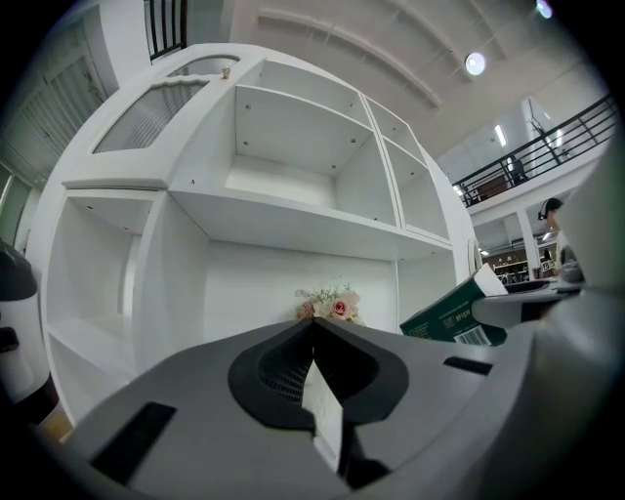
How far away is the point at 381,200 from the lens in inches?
12.48

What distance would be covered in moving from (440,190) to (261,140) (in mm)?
1538

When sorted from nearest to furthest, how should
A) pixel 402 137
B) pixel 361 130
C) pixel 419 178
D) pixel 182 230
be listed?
pixel 182 230 → pixel 361 130 → pixel 419 178 → pixel 402 137

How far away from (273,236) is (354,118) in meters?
0.539

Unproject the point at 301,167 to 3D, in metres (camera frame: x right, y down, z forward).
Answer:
(-0.042, -0.300, 0.507)

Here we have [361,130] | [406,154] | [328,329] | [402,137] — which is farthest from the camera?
[402,137]

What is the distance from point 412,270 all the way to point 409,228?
306 millimetres

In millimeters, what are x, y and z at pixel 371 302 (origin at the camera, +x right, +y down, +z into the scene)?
(214, 197, 496)

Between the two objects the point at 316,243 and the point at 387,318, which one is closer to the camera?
the point at 316,243

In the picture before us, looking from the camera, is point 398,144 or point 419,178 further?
point 398,144

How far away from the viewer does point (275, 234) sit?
1.002 ft

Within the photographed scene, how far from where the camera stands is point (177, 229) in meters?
0.179

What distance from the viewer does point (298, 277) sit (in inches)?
16.67

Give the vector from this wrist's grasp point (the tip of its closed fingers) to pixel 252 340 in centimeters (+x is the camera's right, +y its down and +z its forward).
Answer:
(-4.1, -0.2, -4.0)

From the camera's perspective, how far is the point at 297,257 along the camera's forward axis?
0.435 m

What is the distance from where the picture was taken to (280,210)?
20.3 cm

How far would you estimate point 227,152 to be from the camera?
0.335 metres

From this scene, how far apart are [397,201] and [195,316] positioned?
515 millimetres

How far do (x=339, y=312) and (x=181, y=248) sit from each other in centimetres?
29.9

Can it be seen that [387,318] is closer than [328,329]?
No

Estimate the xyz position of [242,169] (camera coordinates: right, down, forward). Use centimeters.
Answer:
(-23.1, -26.0, 42.8)

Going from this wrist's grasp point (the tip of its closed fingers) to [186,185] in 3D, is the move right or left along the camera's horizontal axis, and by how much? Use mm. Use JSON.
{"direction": "left", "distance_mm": 172}

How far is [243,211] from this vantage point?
20.5 cm

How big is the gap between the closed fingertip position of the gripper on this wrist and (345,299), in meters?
0.177

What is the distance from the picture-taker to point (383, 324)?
0.495 meters

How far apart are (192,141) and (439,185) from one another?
1.778 m

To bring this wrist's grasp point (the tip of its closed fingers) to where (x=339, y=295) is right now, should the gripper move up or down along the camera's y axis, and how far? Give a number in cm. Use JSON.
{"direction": "down", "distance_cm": 4.2}
